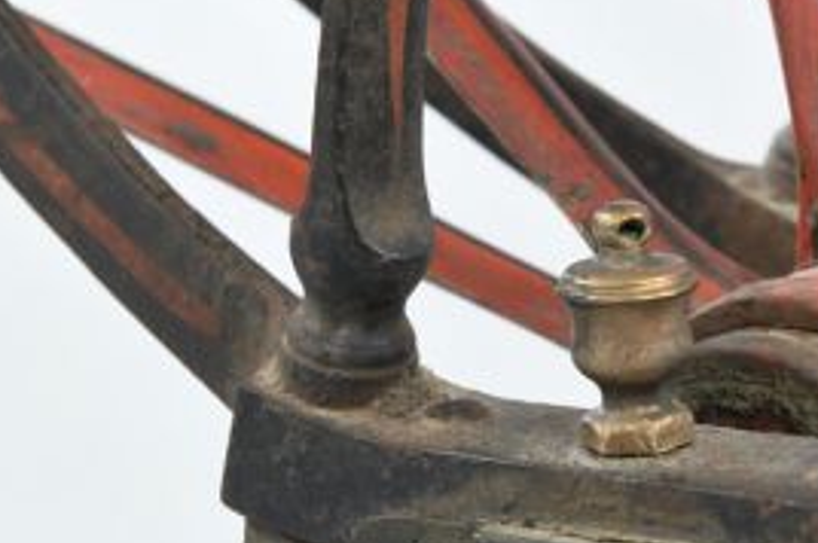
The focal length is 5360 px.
**Could a parallel gripper set to 0.89 cm close around the brass fitting at x=630, y=334? Answer yes or no.**
no

**how long is the thing, the brass fitting at x=630, y=334
Round it.**
4 cm end to end.

**How far away does the brass fitting at x=630, y=334 sit from the point where this was shot? Round it.**
Its depth is about 92 cm.

